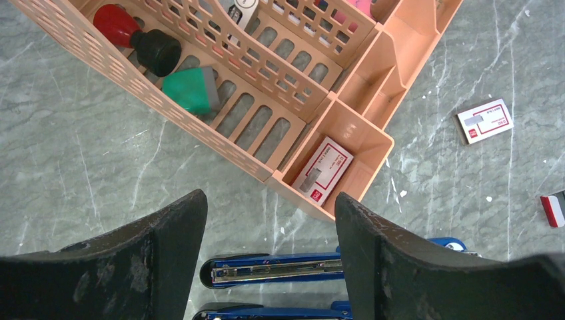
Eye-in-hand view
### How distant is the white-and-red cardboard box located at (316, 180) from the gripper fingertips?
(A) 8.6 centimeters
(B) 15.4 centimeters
(B) 15.4 centimeters

